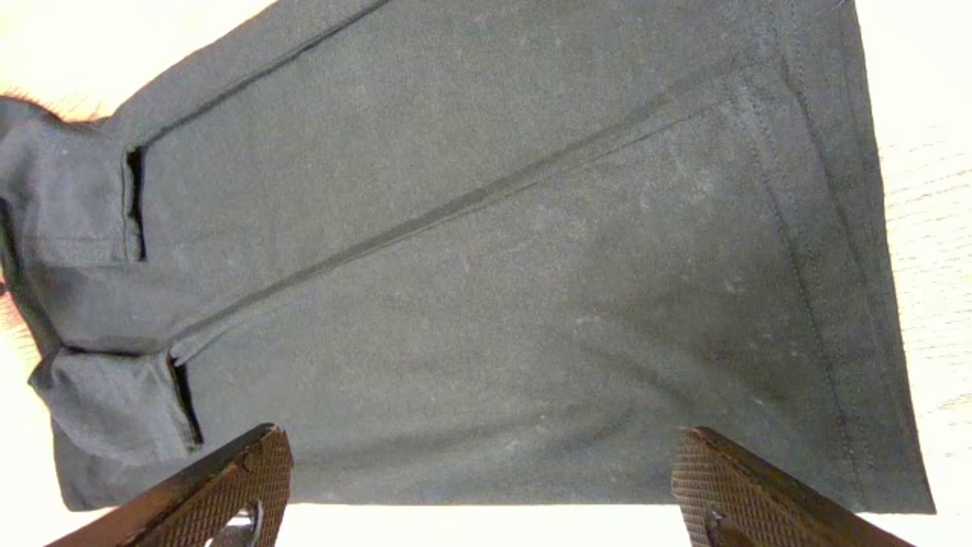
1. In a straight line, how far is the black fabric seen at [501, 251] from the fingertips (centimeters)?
Approximately 15.0 centimetres.
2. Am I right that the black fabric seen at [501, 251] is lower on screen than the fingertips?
No.
